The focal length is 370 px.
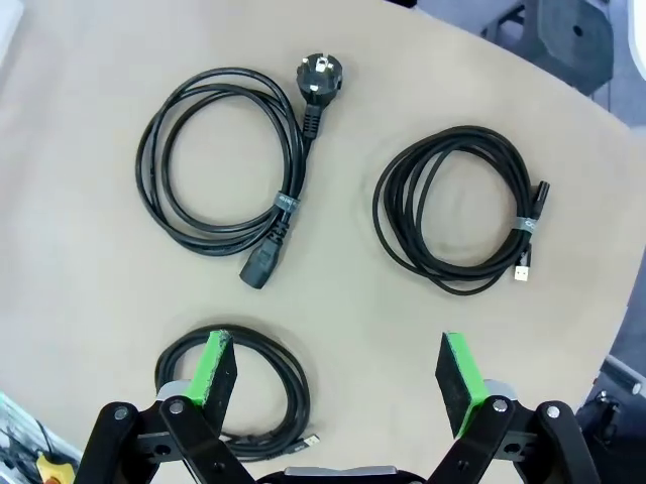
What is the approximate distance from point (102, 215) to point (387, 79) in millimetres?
300

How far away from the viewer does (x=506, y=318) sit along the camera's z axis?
0.307 meters

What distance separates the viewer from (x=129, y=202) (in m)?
0.315

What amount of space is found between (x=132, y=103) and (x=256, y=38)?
136mm

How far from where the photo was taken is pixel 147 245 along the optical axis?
1.045 feet

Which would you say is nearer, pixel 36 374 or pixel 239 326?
pixel 239 326

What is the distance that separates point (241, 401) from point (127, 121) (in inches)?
11.72

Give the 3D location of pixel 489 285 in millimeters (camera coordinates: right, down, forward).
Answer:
(145, 31, 298)

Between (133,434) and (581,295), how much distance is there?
379 millimetres

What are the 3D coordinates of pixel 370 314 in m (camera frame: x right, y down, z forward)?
(0.041, 0.055, 0.313)

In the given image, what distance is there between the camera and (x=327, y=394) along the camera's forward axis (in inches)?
12.78

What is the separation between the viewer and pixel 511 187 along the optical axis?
28.9 centimetres

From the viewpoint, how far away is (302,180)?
294mm

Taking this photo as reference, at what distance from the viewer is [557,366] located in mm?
309

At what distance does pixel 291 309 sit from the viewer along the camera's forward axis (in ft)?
1.039

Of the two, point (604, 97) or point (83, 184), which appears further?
point (604, 97)

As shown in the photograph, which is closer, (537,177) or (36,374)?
(537,177)

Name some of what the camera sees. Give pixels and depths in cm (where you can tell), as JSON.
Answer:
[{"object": "larger coil", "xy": [300, 394], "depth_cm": 31.3}, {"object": "smaller coil", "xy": [525, 225], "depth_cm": 27.8}, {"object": "power cord", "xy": [285, 202]}]
